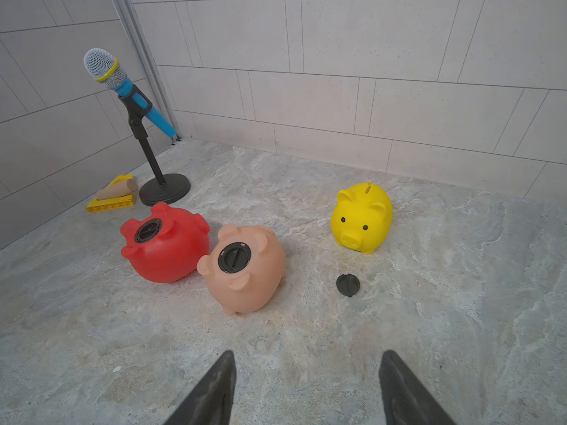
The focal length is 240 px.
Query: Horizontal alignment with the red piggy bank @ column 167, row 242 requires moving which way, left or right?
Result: Left
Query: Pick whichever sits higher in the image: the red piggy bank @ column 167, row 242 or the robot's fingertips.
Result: The red piggy bank @ column 167, row 242
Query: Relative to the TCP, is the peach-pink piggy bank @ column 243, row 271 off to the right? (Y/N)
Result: N
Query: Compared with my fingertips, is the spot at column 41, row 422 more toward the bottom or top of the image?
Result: Bottom
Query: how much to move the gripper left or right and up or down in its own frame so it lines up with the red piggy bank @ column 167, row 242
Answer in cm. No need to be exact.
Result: Left: 20 centimeters, then down: 9 centimeters
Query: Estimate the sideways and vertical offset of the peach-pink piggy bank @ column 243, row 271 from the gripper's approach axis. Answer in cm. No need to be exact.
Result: Left: 8 centimeters, then down: 9 centimeters
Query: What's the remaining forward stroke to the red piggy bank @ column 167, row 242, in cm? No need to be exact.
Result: 23 centimeters
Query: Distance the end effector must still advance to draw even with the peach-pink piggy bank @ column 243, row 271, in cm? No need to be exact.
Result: 18 centimeters
